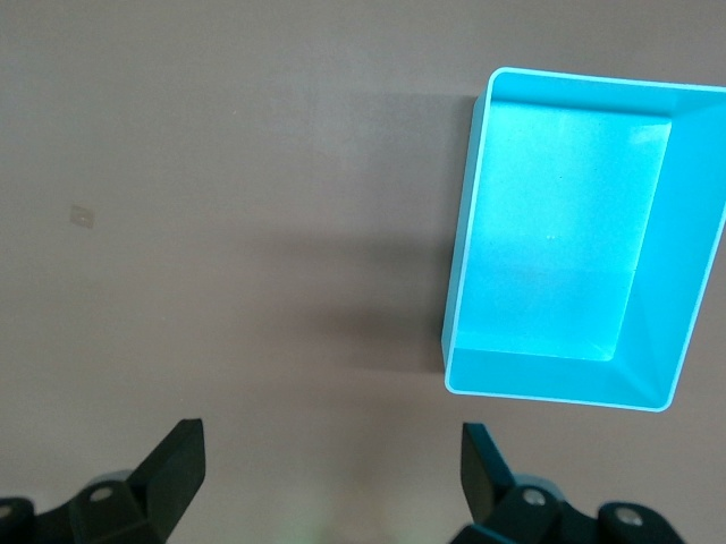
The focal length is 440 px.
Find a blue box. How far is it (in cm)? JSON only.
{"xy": [593, 195], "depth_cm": 51.0}
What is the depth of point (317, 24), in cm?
47.5
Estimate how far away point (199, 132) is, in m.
0.503
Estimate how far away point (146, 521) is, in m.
0.102
